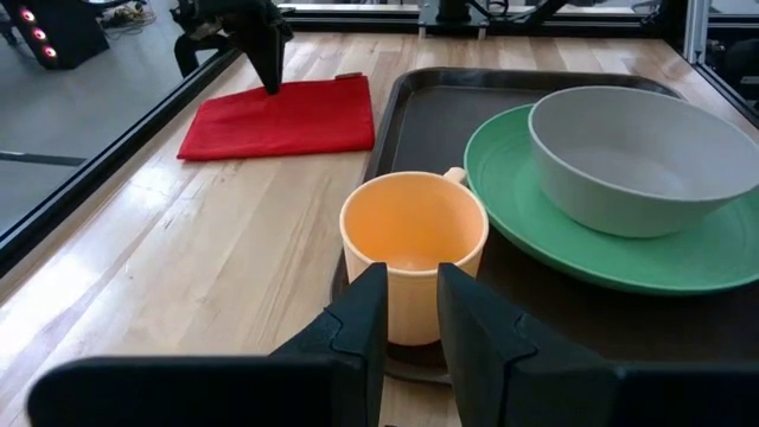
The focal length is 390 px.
Please say whether the green plate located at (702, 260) lies to the right of the robot's hand.
Answer:
yes
Along the tool's pointing axis, how far past the tip is the orange cup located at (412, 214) (centimeters)?
Answer:
roughly 15.6 centimetres
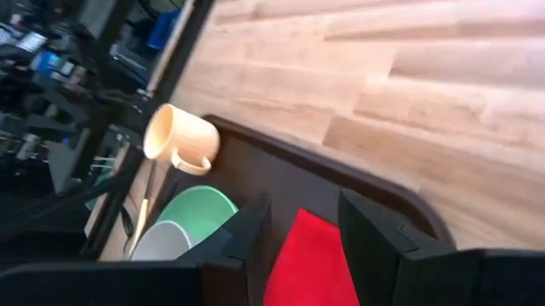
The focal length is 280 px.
Please say whether the cup located at (182, 136) lies to the right of the robot's hand.
Answer:
no
Along the tool's pointing axis, how far past the tip is the cup located at (182, 136) (centimeters)?
Answer:
roughly 27.9 centimetres
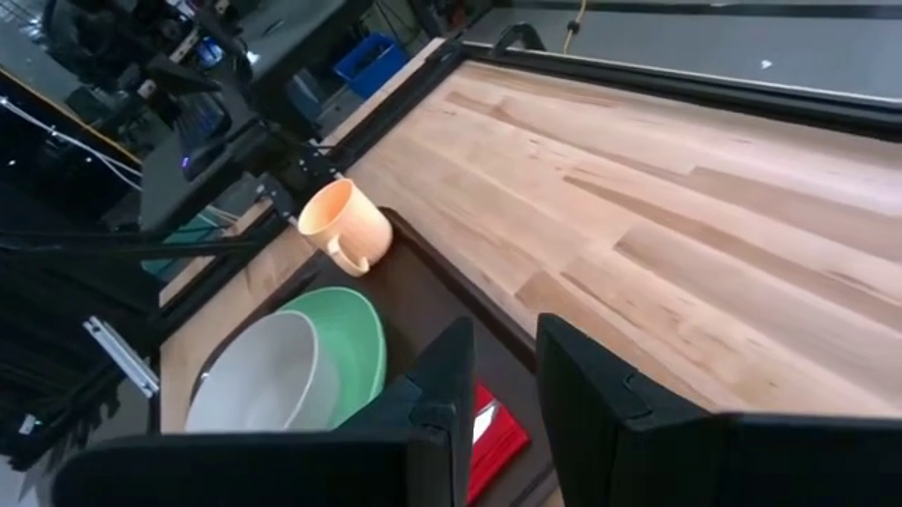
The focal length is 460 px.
Please say whether the pale handle lies to the right of the robot's hand.
Answer:
no
Along the tool's pointing axis, how far past the tip is the pale handle (centimeters)?
Answer:
roughly 38.8 centimetres
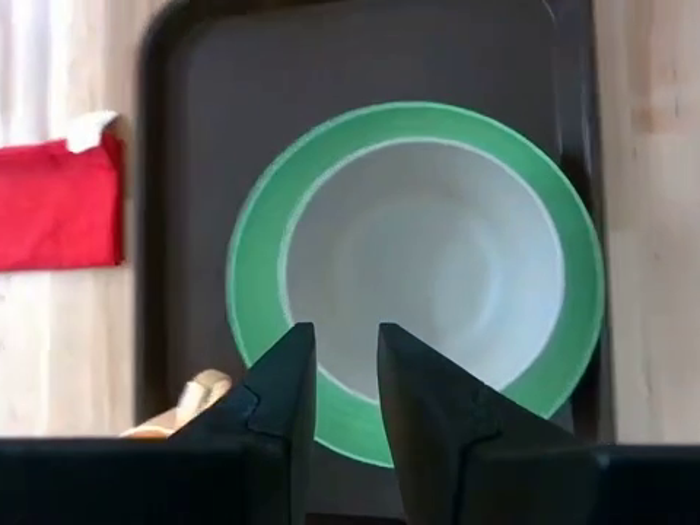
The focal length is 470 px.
Please say whether the red napkin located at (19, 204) lies to the right of the robot's hand.
Answer:
no
Along the tool's pointing axis, how far past the tip is the red napkin (centimeters)?
Answer:
roughly 33.0 centimetres
